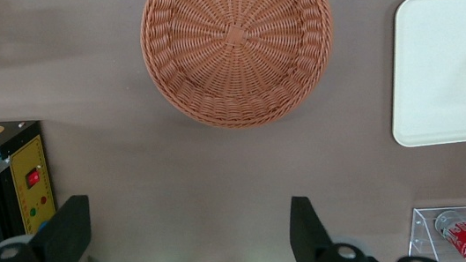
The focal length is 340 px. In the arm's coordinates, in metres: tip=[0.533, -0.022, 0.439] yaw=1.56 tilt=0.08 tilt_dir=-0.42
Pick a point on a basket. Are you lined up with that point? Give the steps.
Basket: pixel (236, 25)
Going straight down, the gripper lands at: (217, 63)
Gap right in the picture ≈ 0.032 m
Gap up in the picture ≈ 0.063 m
Picture right, in the arm's axes = (cos(yaw), sin(yaw)) = (cos(1.56), sin(1.56)) = (0.011, 1.000)
Picture up, in the arm's axes = (-sin(yaw), cos(yaw)) = (-1.000, 0.011)
Move = gap right × picture right + gap up × picture up = 0.032 × (0.011, 1.000) + 0.063 × (-1.000, 0.011) = (-0.063, 0.033) m
Target = tip + move = (0.533, -0.022) + (-0.063, 0.033) = (0.470, 0.011) m
Length of the move = √((-0.063)² + 0.033²) = 0.071 m
Lined up (within 0.02 m)? 0.071 ≥ 0.02, so no
